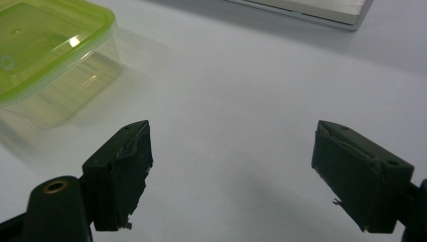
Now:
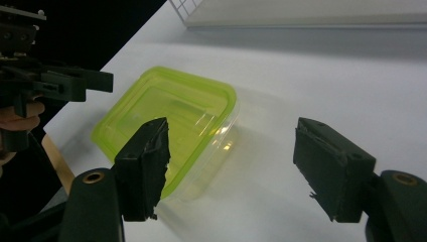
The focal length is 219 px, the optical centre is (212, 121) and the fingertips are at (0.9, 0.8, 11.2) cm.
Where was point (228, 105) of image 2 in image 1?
[102, 26]
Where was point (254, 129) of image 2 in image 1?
[136, 68]
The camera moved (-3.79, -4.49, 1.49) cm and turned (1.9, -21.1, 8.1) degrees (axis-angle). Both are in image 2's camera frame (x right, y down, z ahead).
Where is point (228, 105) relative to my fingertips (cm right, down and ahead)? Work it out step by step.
In image 1: (102, 26)
Lens distortion: small
Corrected for the turn = (102, 26) rotated by (-1.9, 21.1, -8.1) degrees = (181, 53)
Disparity in y = 53 - 105 = -52 px
Pixels from centre = 53 - 121 = -68 px
Depth = (focal length * move down - pixels from centre * move ahead) / disparity = (219 * (-4.49) - (-68) * 1.49) / (-52) = (-983.31 - (-101.32)) / (-52) = -881.99 / (-52) = 17.0 cm
Right of the camera = (x - centre x) * depth / focal length = (228 - 212) * 17.0 / 219 = 1.2 cm
Down from the camera = (y - centre y) * depth / focal length = (105 - 121) * 17.0 / 219 = -1.2 cm
Offset = (right, down, depth) - fingertips = (1.2, -1.2, 17.0) - (0.9, 0.8, 11.2) = (0.3, -2.0, 5.8) cm
Between the fingers? no
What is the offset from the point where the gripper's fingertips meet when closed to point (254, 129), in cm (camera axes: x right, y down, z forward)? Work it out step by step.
In image 1: (136, 68)
Lens distortion: small
Corrected for the turn = (136, 68) rotated by (-1.9, 21.1, -8.1) degrees = (214, 84)
Disparity in y = 84 - 129 = -45 px
Pixels from centre = 84 - 121 = -37 px
Depth = (focal length * move down - pixels from centre * move ahead) / disparity = (219 * (-4.49) - (-37) * 1.49) / (-45) = (-983.31 - (-55.13)) / (-45) = -928.18 / (-45) = 20.6 cm
Right of the camera = (x - centre x) * depth / focal length = (254 - 212) * 20.6 / 219 = 4.0 cm
Down from the camera = (y - centre y) * depth / focal length = (129 - 121) * 20.6 / 219 = 0.8 cm
Offset = (right, down, depth) - fingertips = (4.0, 0.8, 20.6) - (0.9, 0.8, 11.2) = (3.1, 0.0, 9.4) cm
Between the fingers? no
